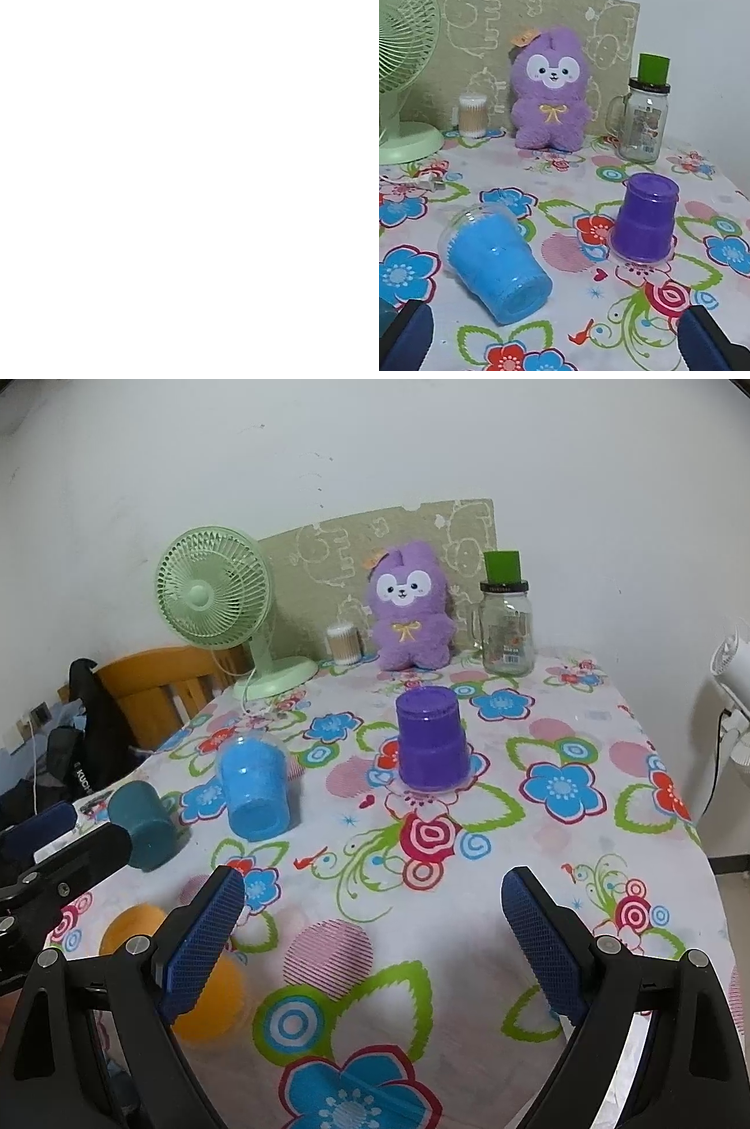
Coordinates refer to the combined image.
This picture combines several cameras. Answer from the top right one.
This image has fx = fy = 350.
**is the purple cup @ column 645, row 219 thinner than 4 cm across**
no

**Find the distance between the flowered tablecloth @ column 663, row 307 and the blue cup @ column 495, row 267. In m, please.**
0.158

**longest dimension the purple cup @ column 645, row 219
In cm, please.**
9.4

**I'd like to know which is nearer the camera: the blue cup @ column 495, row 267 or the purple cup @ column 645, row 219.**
blue cup

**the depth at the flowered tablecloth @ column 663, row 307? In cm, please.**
30.2

